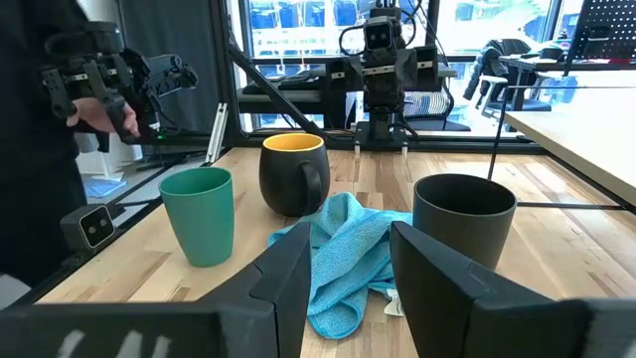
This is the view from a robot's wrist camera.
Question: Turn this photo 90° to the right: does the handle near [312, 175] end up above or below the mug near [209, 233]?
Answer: below

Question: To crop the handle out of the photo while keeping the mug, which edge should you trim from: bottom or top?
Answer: top

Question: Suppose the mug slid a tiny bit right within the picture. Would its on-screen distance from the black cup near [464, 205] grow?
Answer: no

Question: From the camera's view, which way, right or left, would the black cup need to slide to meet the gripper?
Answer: left

